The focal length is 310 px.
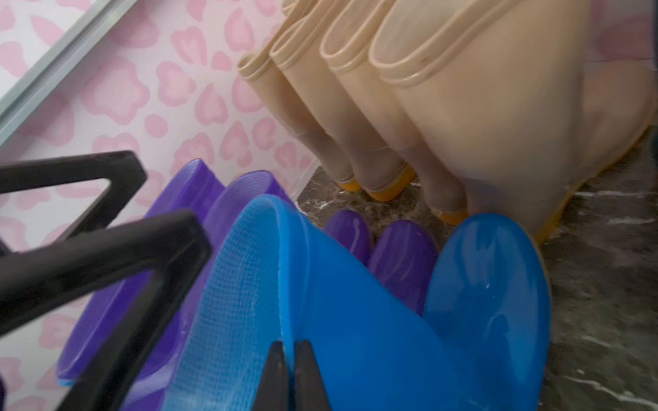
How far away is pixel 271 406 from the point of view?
0.230 feet

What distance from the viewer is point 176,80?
1.481ft

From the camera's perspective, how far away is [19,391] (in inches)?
16.31

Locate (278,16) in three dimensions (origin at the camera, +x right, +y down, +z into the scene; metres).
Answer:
(-0.095, -0.323, 0.538)

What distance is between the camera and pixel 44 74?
1.047ft

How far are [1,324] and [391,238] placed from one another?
371 millimetres

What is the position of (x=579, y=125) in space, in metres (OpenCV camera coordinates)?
(0.193, -0.060, 0.269)

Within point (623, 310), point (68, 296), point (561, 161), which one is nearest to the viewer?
point (68, 296)

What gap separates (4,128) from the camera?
30.6 cm

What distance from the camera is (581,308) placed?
0.318m

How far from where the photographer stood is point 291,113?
36.9 centimetres

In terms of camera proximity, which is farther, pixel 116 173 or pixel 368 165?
pixel 368 165

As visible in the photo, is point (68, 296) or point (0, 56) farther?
point (0, 56)

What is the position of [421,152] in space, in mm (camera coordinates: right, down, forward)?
(86, -49, 312)

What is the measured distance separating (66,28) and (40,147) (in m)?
0.150

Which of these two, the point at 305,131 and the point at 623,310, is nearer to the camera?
the point at 623,310

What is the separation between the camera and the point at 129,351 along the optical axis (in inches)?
2.70

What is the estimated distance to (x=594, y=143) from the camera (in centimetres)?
34.1

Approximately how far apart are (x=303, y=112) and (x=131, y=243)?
330mm

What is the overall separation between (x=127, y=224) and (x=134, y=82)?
457 mm

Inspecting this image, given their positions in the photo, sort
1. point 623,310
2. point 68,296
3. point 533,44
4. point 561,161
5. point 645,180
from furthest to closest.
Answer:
point 645,180 → point 623,310 → point 561,161 → point 533,44 → point 68,296

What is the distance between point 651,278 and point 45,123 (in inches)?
26.06
